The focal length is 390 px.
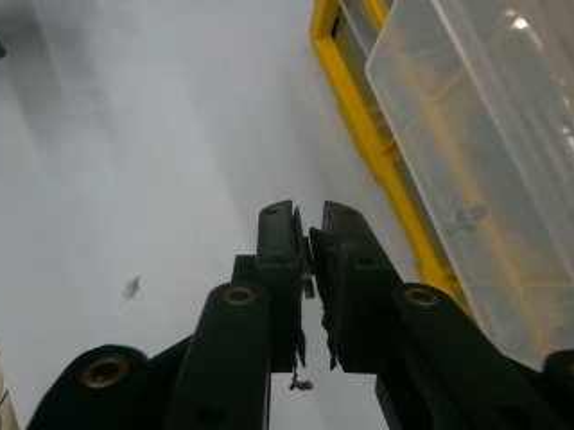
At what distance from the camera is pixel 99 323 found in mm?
324

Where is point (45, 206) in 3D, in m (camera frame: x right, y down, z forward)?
(-0.216, -0.007, 0.337)

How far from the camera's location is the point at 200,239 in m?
0.343

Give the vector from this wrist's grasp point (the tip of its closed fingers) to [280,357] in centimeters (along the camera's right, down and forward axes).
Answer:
(-0.5, 2.3, -3.2)

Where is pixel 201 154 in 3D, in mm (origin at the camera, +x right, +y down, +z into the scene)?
(-79, -55, 356)

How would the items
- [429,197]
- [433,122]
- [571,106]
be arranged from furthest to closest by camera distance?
1. [429,197]
2. [433,122]
3. [571,106]

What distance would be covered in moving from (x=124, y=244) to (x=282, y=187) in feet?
0.490

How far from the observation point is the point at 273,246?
8.6 cm

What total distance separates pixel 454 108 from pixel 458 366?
210 millimetres

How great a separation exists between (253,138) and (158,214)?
0.111m

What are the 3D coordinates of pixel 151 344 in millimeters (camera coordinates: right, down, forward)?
(-115, 110, 325)

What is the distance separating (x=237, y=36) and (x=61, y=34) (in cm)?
17.1

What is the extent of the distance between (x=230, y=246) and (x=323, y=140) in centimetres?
13.1

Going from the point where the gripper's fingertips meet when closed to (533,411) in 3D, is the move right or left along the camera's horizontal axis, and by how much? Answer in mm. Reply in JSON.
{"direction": "right", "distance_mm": 27}

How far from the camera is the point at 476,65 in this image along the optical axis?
186 mm

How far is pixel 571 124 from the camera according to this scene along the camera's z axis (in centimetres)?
15.8

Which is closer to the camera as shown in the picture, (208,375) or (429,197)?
(208,375)

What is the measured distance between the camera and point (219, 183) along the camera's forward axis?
353 mm

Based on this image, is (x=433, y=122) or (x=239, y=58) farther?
(x=239, y=58)

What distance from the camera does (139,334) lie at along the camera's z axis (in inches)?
12.82

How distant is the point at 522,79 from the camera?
16.9 centimetres

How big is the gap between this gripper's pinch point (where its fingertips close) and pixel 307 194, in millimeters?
247

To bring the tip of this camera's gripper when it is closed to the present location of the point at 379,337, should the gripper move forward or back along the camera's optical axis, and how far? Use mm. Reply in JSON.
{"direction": "back", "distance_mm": 32}

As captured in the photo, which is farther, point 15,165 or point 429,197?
point 15,165

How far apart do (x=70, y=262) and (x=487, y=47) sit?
0.338 metres

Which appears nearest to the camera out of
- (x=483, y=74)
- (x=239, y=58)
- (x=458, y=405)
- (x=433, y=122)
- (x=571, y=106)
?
(x=458, y=405)

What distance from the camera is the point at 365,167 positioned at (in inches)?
14.41
